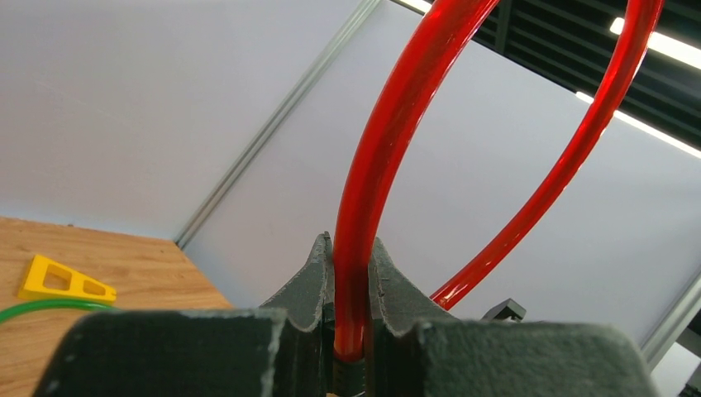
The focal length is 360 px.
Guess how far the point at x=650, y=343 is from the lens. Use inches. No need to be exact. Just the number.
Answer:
27
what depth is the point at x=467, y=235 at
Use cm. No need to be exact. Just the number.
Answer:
82
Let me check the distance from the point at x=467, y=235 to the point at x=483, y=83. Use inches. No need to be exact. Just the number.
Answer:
15
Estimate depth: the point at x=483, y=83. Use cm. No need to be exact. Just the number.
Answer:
89
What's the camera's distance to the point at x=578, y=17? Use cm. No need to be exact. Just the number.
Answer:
211
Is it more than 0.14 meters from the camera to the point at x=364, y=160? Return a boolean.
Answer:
false
